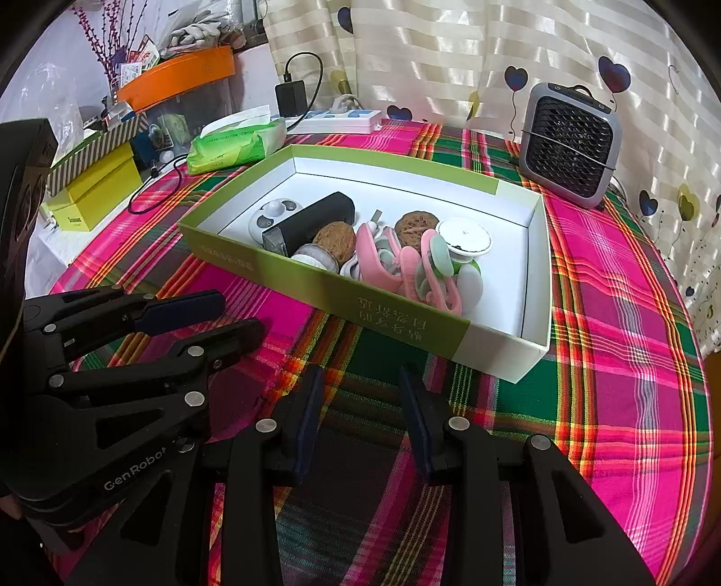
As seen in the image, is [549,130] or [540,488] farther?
[549,130]

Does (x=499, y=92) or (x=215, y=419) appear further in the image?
(x=499, y=92)

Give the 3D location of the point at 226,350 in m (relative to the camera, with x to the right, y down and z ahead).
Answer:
(-0.059, 0.022, 0.112)

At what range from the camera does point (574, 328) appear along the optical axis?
5.38 inches

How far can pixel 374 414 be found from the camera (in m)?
0.118

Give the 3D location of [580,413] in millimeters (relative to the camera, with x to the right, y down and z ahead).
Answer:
(117, 59, 103)

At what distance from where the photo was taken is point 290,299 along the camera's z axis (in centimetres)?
16.1

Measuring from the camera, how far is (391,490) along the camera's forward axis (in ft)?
0.312

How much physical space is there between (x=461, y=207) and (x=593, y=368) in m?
0.162

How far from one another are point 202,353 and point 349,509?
0.087 m

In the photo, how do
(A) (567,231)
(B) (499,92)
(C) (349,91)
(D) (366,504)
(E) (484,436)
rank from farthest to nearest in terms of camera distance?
(C) (349,91) > (B) (499,92) > (A) (567,231) > (D) (366,504) > (E) (484,436)

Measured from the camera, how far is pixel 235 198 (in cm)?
21.1

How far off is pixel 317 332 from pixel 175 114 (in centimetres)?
54.3

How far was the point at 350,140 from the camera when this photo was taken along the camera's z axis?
343 mm

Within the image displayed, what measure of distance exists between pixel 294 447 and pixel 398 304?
0.071 m

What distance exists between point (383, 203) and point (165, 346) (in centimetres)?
19.6

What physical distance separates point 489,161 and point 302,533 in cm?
40.1

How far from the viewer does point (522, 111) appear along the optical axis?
1.036ft

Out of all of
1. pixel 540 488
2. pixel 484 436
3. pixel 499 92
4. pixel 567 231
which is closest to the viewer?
pixel 540 488

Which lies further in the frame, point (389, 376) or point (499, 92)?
point (499, 92)

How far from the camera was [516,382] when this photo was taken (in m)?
0.118

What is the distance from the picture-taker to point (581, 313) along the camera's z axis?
0.469 ft

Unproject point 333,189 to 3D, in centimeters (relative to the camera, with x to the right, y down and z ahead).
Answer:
(-2.4, -10.4, 24.1)
